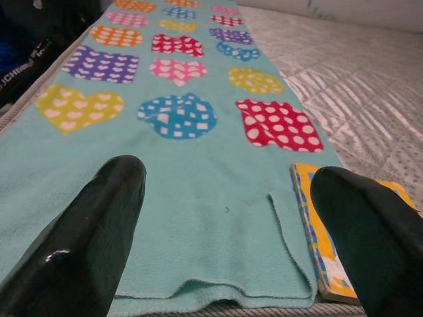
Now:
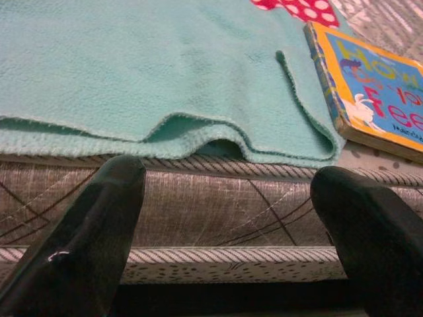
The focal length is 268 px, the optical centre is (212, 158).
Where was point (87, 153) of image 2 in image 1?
[132, 315]
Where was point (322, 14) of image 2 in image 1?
[309, 139]
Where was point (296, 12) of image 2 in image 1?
[286, 141]
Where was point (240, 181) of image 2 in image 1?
out of view
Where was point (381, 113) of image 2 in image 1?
hidden
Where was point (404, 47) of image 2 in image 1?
[384, 157]
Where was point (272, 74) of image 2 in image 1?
[264, 215]
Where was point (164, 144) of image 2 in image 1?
[184, 297]
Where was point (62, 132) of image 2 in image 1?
[116, 298]
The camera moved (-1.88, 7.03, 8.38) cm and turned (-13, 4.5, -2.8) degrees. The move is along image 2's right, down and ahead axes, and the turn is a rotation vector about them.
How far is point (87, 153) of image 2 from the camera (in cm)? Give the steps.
In image 1: (132, 315)
Lens distortion: small
Without the rotation = (132, 315) rotated by (13, -4.5, 2.8) degrees = (112, 241)
Shift in y = 241 - 153 = 88 px
Pixels from centre = 241 - 158 = 83 px
Depth = (focal length · move down - pixels from centre · move ahead) / shift = (268 · 7.03 - 83 · 8.38) / 88 = (1884.04 - 695.54) / 88 = 1188.5 / 88 = 13.5 cm
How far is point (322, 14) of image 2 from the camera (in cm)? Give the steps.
In image 1: (309, 139)
Lens distortion: small
Without the rotation = (309, 139) rotated by (13, -4.5, 2.8) degrees = (291, 82)
Shift in y = 82 - 14 = 68 px
Pixels from centre = 82 - 158 = -76 px
Depth = (focal length · move down - pixels from centre · move ahead) / shift = (268 · 7.03 - (-76) · 8.38) / 68 = (1884.04 - (-636.88)) / 68 = 2520.92 / 68 = 37.1 cm
